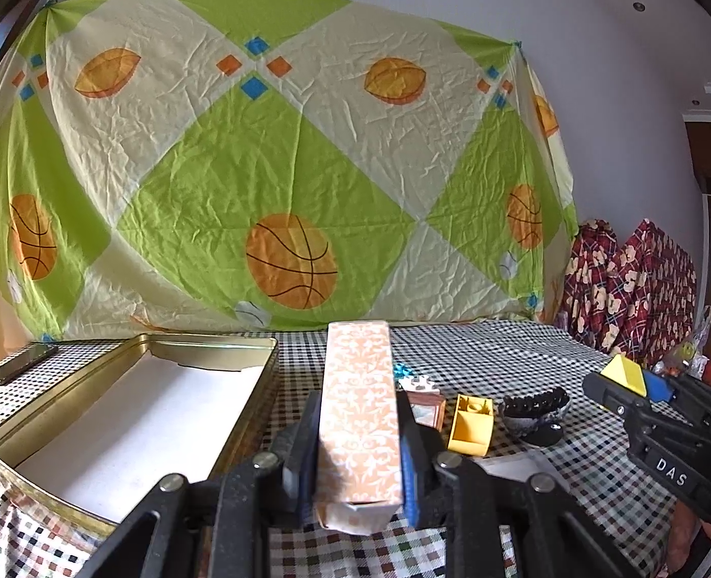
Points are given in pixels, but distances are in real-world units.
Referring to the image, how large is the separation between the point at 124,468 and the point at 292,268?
393 millimetres

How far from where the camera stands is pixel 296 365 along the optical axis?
0.405m

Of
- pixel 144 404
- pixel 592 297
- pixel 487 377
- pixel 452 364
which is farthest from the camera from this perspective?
pixel 592 297

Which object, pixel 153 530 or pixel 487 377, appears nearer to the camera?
pixel 153 530

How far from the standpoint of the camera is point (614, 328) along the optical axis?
0.679 metres

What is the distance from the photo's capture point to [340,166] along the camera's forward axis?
0.509 meters

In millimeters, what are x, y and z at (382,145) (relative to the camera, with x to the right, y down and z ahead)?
(49, -265, 530)

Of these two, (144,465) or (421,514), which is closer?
(421,514)

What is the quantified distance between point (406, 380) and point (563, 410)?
15.6 cm

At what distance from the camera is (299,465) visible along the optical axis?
7.2 centimetres

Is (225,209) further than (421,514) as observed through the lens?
Yes

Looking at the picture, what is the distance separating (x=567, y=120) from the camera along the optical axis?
684mm

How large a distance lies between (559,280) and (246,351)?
0.850 metres

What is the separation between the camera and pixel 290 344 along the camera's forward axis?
1.585ft

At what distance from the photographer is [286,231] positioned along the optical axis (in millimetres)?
495

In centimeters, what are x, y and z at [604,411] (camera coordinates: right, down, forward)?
(30.6, 13.9, 26.6)

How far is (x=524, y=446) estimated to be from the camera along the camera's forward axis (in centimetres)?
22.3

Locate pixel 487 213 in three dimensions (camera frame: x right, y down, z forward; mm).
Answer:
(287, -170, 627)

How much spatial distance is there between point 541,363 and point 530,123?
0.630 m

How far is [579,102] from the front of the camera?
2.297 feet

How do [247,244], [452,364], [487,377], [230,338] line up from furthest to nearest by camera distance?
[247,244]
[452,364]
[487,377]
[230,338]

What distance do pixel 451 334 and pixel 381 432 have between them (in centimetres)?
51.0

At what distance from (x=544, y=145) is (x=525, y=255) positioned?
340 millimetres
